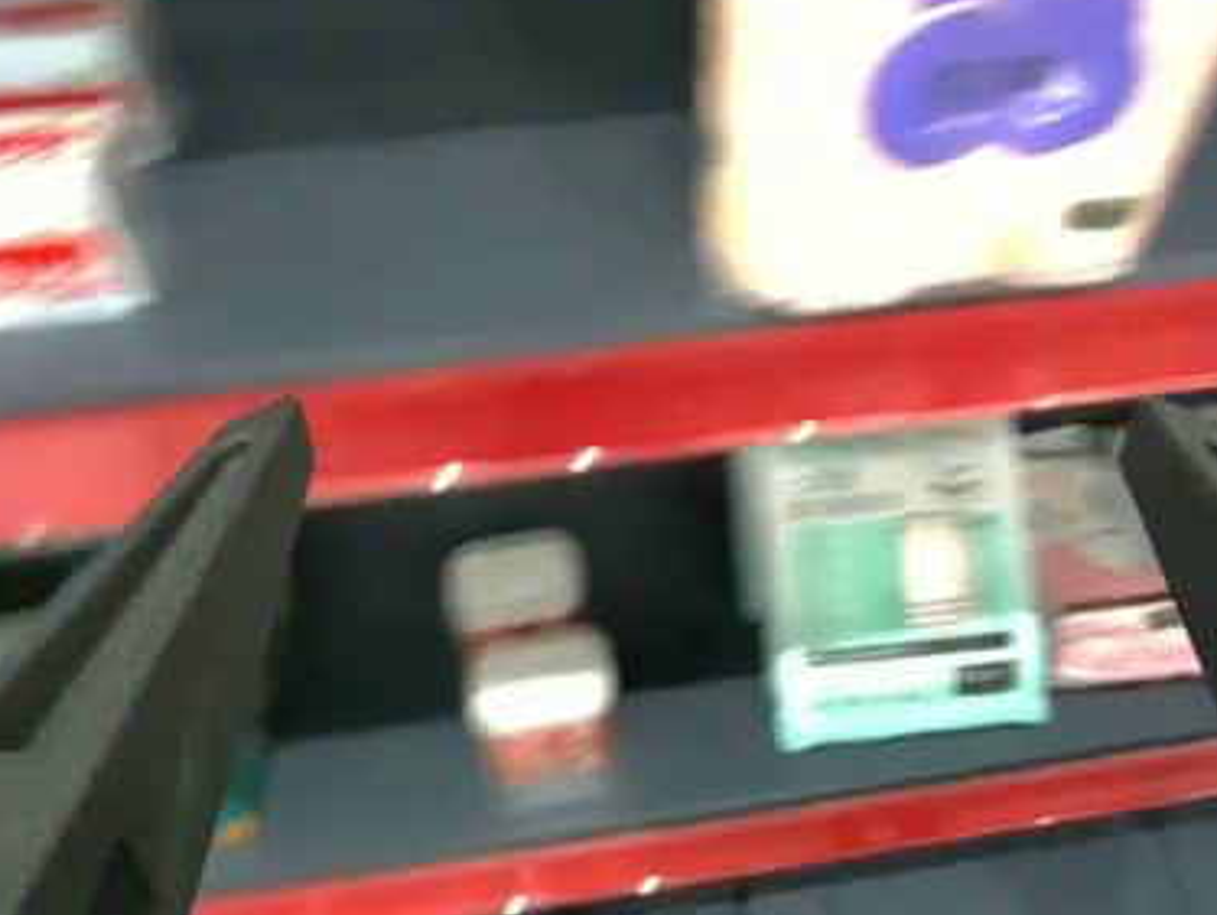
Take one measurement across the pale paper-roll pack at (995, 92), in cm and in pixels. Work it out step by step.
True span ≈ 14.9 cm
Edges: (701, 92), (1212, 92)
Span in pixels = 1212 - 701 = 511 px
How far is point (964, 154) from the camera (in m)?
0.310
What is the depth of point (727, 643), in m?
0.704
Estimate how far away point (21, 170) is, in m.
0.315
